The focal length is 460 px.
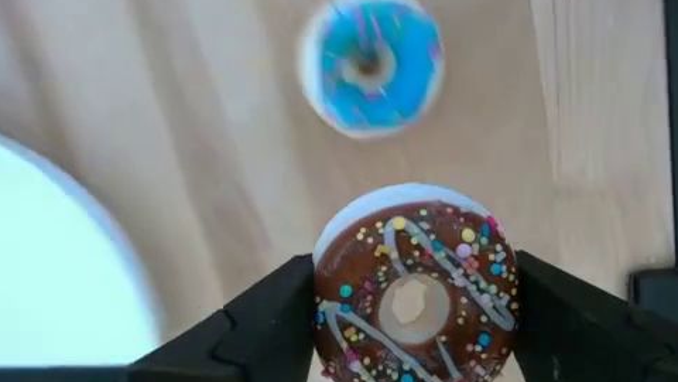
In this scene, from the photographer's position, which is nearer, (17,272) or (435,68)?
(435,68)

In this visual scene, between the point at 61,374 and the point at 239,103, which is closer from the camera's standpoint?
the point at 61,374

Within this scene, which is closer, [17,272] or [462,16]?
[462,16]

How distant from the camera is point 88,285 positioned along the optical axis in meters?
0.191

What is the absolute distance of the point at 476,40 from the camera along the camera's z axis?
0.159 m

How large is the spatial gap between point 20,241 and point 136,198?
0.052m

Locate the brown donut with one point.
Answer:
[417,297]

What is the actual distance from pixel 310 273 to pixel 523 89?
0.114 metres

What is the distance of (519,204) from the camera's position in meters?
0.175

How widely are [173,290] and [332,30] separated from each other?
0.127 m

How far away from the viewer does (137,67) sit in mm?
171

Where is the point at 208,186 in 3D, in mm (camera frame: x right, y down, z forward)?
(-51, -2, 183)

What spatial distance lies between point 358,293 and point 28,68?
0.161m

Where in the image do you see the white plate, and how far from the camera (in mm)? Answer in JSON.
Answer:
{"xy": [4, 263], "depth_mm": 196}

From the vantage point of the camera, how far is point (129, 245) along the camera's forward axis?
18.8 centimetres

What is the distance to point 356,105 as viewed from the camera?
0.497ft

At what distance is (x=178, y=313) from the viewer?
201mm

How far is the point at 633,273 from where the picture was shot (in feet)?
0.587

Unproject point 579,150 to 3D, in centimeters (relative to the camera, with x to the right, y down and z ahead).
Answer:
(9.1, -1.5, 16.7)

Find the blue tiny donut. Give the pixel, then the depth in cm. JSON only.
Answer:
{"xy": [370, 61], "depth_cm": 14.8}
